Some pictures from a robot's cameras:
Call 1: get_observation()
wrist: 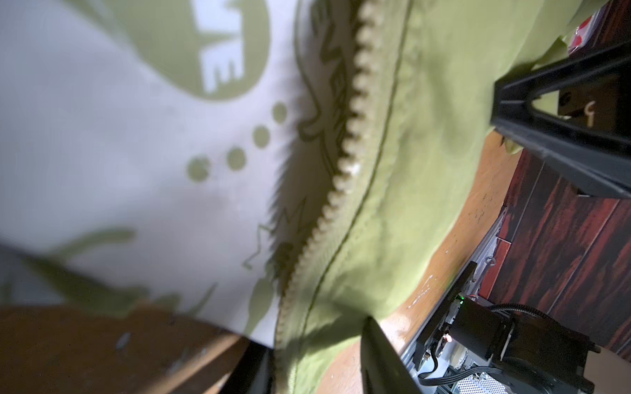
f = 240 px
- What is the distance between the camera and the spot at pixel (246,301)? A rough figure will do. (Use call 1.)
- 7cm
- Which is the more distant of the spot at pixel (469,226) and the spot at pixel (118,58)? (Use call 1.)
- the spot at pixel (469,226)
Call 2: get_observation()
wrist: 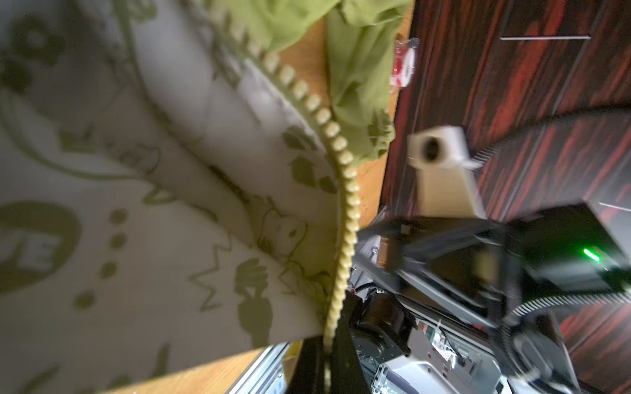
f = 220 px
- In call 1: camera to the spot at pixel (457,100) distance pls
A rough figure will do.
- 8cm
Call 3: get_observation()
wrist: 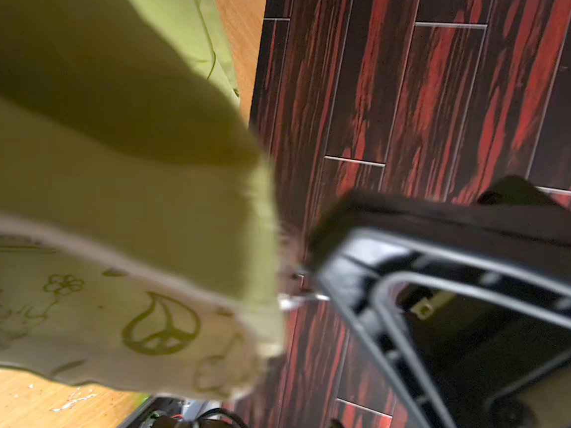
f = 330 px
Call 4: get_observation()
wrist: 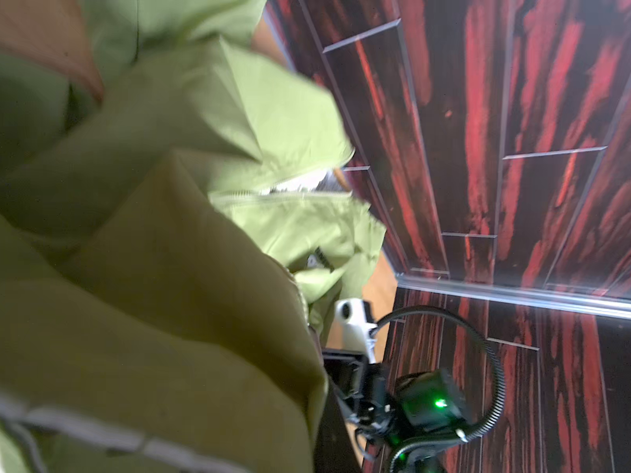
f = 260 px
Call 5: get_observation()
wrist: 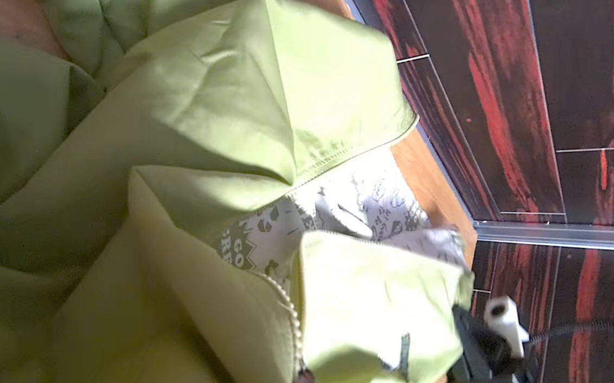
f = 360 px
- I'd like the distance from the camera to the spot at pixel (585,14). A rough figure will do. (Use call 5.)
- 41cm
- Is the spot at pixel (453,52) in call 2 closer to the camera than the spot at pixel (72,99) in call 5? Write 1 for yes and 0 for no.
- 0
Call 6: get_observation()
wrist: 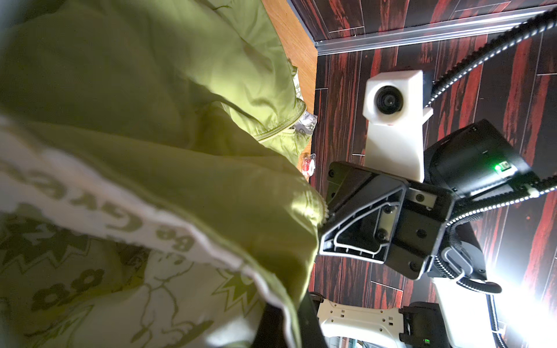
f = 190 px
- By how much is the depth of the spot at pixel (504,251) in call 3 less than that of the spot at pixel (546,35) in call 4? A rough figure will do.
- 23cm
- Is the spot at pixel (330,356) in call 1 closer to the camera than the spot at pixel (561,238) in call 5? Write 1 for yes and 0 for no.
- 1
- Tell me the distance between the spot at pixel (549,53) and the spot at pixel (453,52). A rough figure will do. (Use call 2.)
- 14cm
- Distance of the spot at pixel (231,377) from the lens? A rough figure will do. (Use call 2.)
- 25cm
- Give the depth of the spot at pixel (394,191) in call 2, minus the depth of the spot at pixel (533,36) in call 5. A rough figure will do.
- 15cm
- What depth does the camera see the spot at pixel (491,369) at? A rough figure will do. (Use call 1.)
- 31cm
